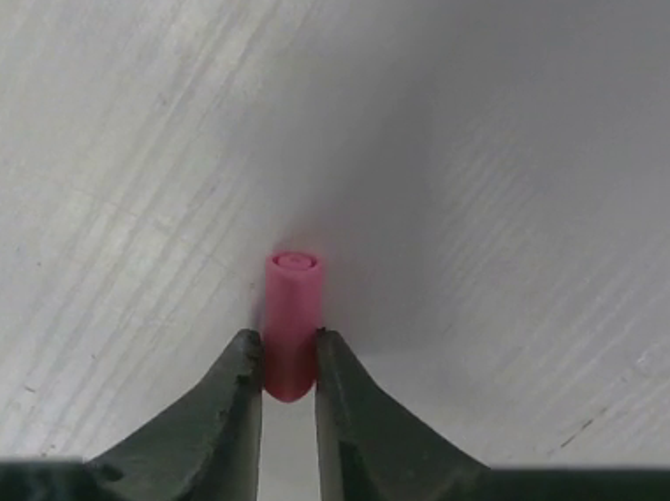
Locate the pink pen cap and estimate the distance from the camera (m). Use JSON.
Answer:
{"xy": [294, 296], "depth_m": 0.139}

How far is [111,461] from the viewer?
0.250 ft

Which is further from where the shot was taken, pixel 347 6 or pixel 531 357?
pixel 531 357

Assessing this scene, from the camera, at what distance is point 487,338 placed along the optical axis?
0.492 feet

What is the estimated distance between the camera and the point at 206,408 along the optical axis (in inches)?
3.77

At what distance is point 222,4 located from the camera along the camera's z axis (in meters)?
0.12

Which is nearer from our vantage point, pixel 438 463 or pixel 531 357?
pixel 438 463

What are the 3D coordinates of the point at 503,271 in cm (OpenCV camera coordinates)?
(3.5, 0.4, 14.4)

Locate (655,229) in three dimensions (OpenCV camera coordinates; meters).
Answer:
(0.064, -0.004, 0.139)

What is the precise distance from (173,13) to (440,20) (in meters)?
0.05

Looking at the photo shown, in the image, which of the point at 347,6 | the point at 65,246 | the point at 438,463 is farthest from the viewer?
the point at 65,246

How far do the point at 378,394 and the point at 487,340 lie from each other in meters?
0.05

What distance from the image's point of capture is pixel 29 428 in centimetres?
16.4

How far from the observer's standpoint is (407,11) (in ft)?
0.41

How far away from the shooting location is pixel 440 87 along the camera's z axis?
13.0 cm

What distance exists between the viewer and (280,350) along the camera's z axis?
14.5cm

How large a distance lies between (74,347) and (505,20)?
115 mm
